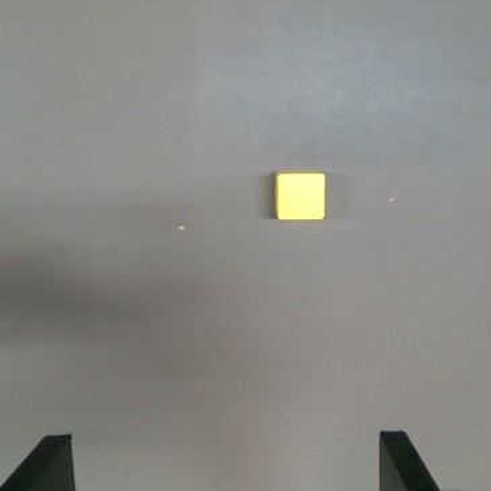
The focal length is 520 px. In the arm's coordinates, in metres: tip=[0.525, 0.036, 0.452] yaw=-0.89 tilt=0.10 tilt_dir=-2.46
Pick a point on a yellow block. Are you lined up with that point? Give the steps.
Yellow block: pixel (301, 190)
Spot straight below the gripper: (248, 221)
Error right in the picture ~ 0.059 m
Error up in the picture ~ 0.040 m
Picture right, in the arm's axes = (cos(yaw), sin(yaw)) = (cos(-0.89), sin(-0.89)) = (0.629, -0.777)
Picture up, in the arm's axes = (-sin(yaw), cos(yaw)) = (0.777, 0.629)
Move = error right * picture right + error up * picture up = 0.059 * (0.629, -0.777) + 0.040 * (0.777, 0.629) = (0.068, -0.021) m
Target = tip + move = (0.525, 0.036) + (0.068, -0.021) = (0.593, 0.015) m
Length of the move = sqrt(0.068**2 + (-0.021)**2) = 0.071 m
Lined up (within 0.02 m)? 0.071 >= 0.02, so no
